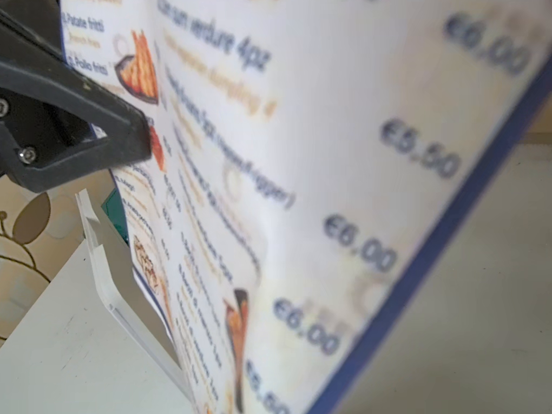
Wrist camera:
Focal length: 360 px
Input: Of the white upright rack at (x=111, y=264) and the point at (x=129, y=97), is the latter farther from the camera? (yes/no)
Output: no
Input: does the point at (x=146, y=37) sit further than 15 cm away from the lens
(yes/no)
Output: no
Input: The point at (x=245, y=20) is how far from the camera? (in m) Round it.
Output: approximately 0.06 m
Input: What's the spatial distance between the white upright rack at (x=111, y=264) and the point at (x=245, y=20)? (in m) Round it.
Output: approximately 0.23 m
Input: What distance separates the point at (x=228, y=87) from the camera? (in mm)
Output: approximately 64 mm
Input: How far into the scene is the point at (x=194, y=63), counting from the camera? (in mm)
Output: approximately 71 mm
